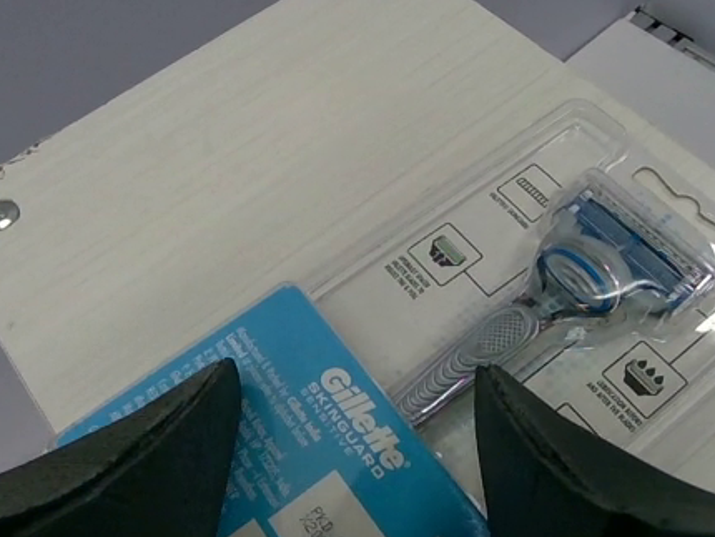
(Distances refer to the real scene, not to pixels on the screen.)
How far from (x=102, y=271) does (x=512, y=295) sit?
0.122 m

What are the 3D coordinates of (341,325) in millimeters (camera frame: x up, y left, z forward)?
(-16, 4, 183)

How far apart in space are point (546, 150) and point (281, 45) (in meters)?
0.103

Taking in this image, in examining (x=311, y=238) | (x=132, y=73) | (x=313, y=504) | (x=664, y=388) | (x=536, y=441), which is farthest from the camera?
(x=132, y=73)

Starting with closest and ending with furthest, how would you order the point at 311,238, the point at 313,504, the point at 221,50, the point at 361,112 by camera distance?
the point at 313,504
the point at 311,238
the point at 361,112
the point at 221,50

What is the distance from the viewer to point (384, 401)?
0.149 metres

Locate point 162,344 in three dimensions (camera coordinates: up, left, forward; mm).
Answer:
(-22, 55, 186)

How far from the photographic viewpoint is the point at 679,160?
0.657ft

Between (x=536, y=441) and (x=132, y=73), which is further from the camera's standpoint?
(x=132, y=73)

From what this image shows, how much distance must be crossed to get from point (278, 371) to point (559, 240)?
8.2 centimetres

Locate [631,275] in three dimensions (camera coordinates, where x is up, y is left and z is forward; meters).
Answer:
(-0.002, -0.072, 0.168)

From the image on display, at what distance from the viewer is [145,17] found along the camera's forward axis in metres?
0.334

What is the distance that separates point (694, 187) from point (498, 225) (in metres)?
0.061

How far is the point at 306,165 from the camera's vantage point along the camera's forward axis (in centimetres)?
21.3

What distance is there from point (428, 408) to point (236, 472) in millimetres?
46

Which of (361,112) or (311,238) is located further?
(361,112)

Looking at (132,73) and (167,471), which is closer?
(167,471)

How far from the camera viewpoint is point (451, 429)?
16.3 centimetres

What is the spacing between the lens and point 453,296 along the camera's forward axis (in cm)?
18.4

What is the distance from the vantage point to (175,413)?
0.357 ft

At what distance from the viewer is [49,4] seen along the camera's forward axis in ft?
0.977

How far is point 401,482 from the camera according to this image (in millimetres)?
139
